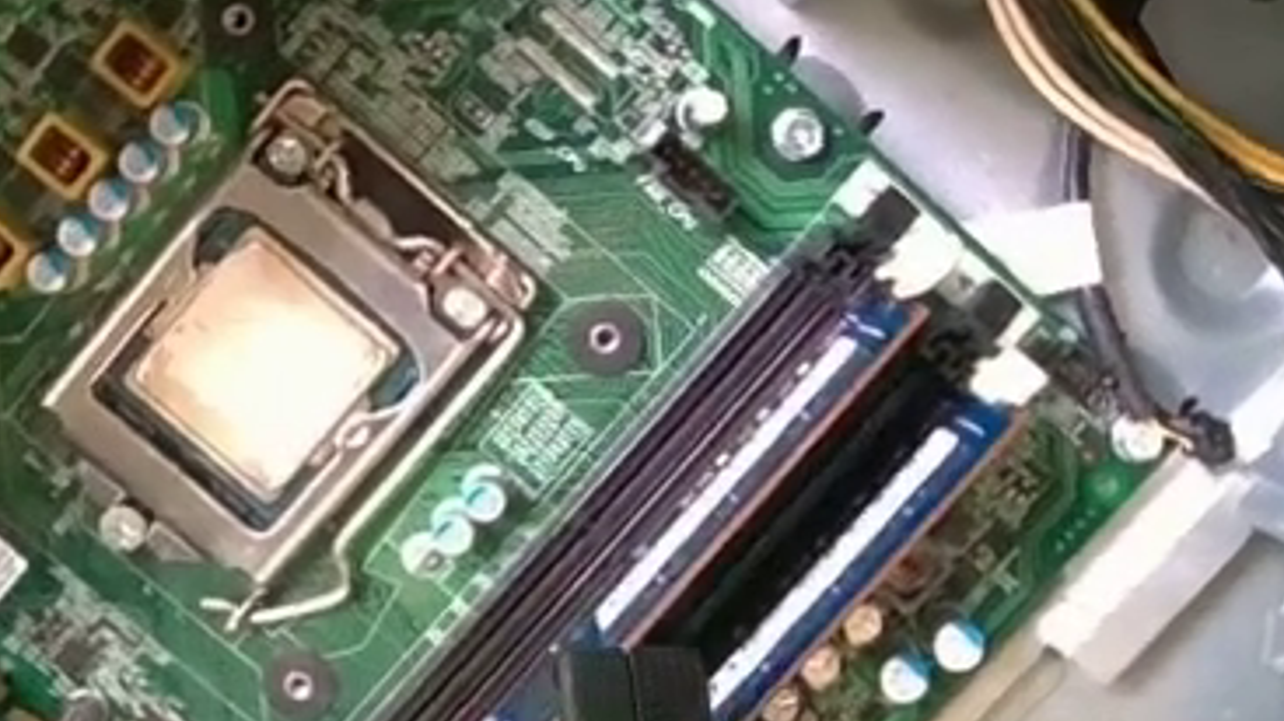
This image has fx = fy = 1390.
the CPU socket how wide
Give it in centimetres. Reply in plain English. The estimated width of the CPU socket is 6.6 centimetres.
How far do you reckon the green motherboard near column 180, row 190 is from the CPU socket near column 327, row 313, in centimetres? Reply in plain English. Straight-line distance, the green motherboard near column 180, row 190 to the CPU socket near column 327, row 313: 3.0 centimetres.
